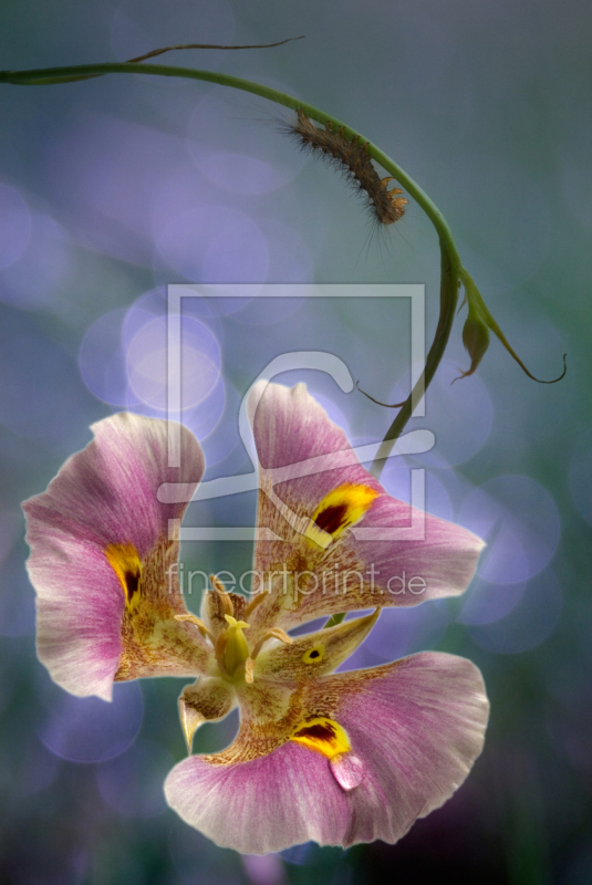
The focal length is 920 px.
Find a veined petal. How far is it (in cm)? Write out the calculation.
Pixel: (338, 781)
Edge pixels: (189, 823), (486, 701)
Span in the image = √((486 − 189)² + (823 − 701)²) = 321 px
Actual span ≈ 4.8 cm
Depth = focal length × actual span / span in the image = 920 × 4.8 / 321 = 13.8 cm
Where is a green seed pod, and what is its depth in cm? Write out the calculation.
Pixel: (474, 341)
Edge pixels: (471, 374), (476, 312)
Span in the image = √((476 − 471)² + (374 − 312)²) = 62 px
Actual span ≈ 1.0 cm
Depth = focal length × actual span / span in the image = 920 × 1.0 / 62 = 14.8 cm
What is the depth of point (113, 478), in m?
0.14
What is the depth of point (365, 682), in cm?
14.9
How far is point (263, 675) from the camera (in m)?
0.16
